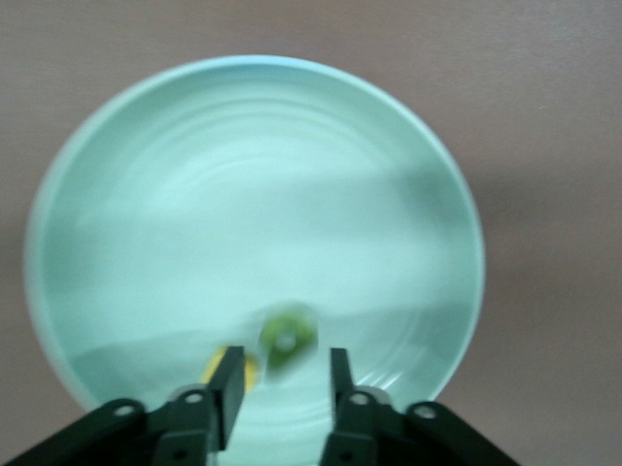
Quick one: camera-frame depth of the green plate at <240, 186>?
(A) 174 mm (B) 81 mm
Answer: A
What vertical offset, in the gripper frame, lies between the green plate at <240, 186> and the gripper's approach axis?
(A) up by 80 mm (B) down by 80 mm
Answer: A
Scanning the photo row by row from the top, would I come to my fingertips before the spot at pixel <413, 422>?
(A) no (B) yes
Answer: B
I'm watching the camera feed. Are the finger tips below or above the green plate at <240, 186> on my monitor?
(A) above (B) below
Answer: B
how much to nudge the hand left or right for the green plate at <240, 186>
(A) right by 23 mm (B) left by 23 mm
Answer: B
